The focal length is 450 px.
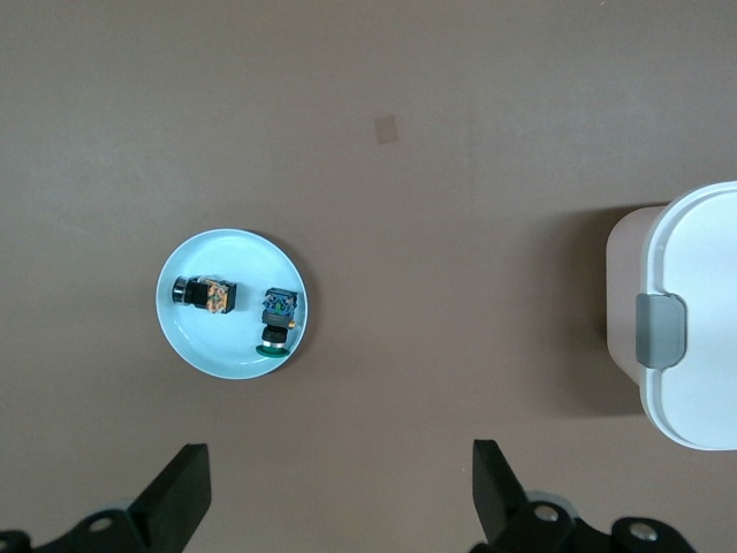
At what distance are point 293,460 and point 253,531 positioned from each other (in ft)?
0.40

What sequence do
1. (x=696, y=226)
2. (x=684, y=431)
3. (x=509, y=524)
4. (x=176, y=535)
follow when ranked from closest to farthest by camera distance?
(x=509, y=524), (x=176, y=535), (x=696, y=226), (x=684, y=431)

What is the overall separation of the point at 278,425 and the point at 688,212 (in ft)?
1.63

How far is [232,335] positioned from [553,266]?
39.5cm

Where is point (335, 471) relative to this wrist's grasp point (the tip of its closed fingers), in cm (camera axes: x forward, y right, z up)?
(41.6, -3.7, -18.6)

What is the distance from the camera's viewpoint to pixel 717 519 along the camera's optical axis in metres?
0.56

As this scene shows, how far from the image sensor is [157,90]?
1.679 feet

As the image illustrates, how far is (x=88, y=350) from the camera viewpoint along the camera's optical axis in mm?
571

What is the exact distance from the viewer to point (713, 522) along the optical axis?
1.842 ft

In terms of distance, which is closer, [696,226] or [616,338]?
[696,226]

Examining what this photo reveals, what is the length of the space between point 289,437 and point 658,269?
0.45 m

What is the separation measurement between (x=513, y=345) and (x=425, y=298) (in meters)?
0.12

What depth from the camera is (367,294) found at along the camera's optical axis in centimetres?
53.9

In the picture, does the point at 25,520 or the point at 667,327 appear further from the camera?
the point at 25,520

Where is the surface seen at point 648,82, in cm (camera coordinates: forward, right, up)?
(48.3, 30.2, 21.7)

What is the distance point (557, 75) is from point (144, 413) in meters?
0.65

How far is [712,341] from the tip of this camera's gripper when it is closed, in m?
0.36

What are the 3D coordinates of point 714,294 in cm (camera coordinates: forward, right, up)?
(36.6, 28.3, -1.1)

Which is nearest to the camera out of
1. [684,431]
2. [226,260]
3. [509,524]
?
[509,524]

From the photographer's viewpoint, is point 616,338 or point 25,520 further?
point 25,520

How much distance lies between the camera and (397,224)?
1.716 feet

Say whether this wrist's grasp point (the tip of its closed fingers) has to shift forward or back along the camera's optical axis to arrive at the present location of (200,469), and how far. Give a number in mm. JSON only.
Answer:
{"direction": "back", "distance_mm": 21}

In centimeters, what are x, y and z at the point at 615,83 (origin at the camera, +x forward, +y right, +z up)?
(48.5, 26.7, 21.7)

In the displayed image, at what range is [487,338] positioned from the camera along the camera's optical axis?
1.771 ft

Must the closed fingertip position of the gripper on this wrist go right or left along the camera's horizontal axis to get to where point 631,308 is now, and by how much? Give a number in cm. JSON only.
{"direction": "right", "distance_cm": 24.9}

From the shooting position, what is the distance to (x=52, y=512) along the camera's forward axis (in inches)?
24.11

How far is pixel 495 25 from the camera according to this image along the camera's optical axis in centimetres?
48.2
